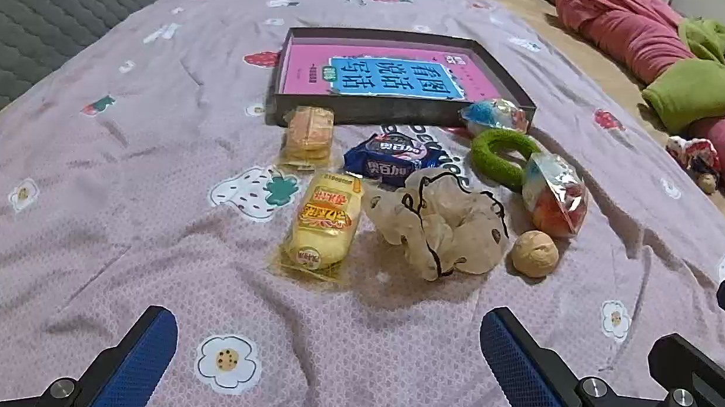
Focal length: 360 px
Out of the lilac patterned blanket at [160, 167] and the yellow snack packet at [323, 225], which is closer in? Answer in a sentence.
For the lilac patterned blanket at [160, 167] versus the yellow snack packet at [323, 225], closer to the camera is the yellow snack packet.
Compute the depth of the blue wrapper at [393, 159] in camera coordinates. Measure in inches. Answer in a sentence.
From the viewpoint of this photo, the blue wrapper at [393, 159] is 11 in away.
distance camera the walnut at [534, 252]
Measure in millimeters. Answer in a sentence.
The walnut at [534, 252] appears at a camera distance of 214 mm.
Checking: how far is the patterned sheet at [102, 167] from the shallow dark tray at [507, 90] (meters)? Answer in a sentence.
Measured in 3D, the distance from the patterned sheet at [102, 167] to the shallow dark tray at [507, 90] is 0.50 m.
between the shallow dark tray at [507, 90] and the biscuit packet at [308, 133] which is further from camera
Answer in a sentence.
Between the shallow dark tray at [507, 90] and the biscuit packet at [308, 133], the more distant from the lens is the shallow dark tray.
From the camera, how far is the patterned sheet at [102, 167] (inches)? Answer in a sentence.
The patterned sheet at [102, 167] appears at a camera distance of 12 in.
